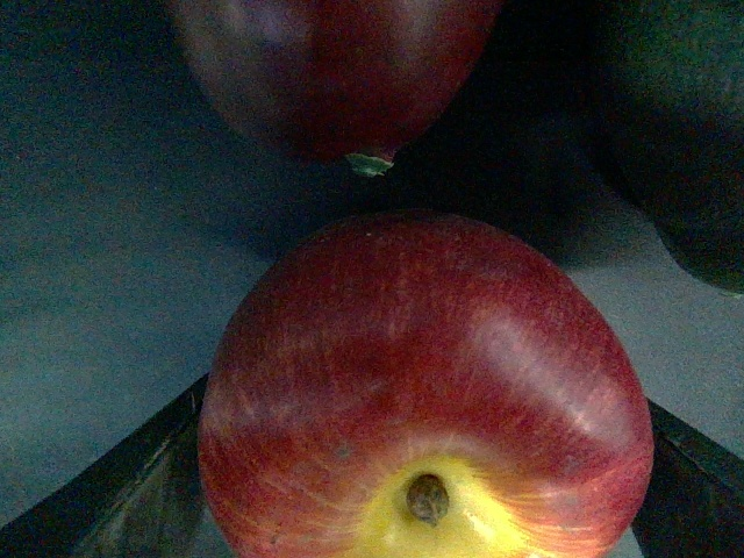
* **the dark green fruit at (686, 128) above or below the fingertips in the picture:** above
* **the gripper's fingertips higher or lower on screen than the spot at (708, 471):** higher
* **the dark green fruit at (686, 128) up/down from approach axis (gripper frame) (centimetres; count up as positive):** +5
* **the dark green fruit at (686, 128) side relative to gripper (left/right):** right
